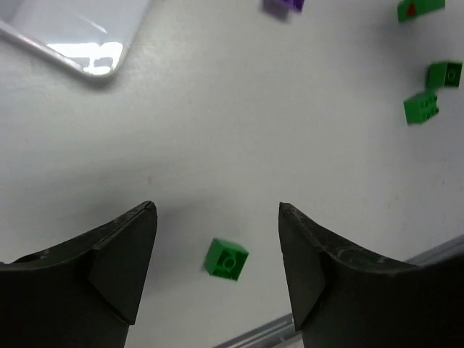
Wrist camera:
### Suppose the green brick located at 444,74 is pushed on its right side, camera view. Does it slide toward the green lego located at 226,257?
yes

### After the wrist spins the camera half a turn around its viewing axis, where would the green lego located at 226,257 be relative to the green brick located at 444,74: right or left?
right

